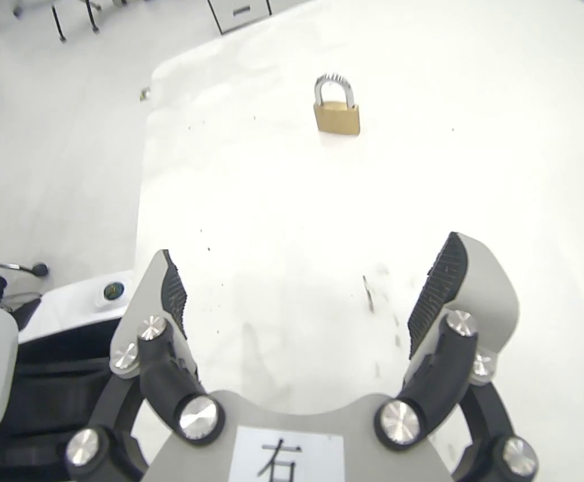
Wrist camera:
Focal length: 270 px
Point <55, 260> and point <426, 265> differ in depth, and the closer of them is point <426, 265>.
From the look of it, point <115, 176> is 148.1 centimetres from the camera.
Measured from the camera, point <572, 42> is 24.6 centimetres away.
